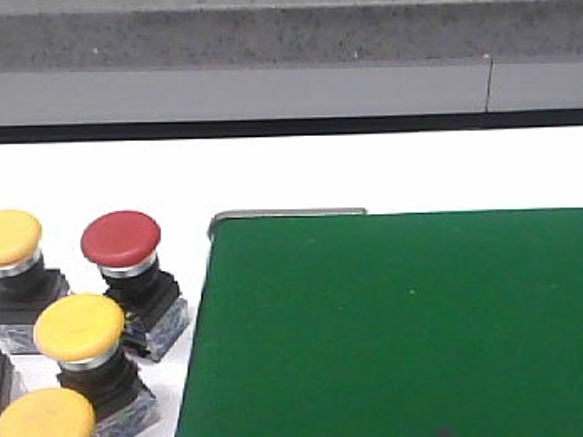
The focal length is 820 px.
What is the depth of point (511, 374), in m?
0.339
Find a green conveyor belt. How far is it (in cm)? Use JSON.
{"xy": [520, 335], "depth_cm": 35.3}
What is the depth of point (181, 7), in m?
0.510
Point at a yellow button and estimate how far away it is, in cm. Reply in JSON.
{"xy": [44, 429], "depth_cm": 32.2}
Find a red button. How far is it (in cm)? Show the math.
Location: (121, 240)
Edges: (81, 241), (159, 241)
Span in pixels = 159 - 81 = 78 px
Actual span ≈ 3.7 cm
Distance from the camera = focal length * actual span / span in pixels = 820 * 3.7 / 78 = 38.9 cm
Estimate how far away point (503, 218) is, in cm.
40.5
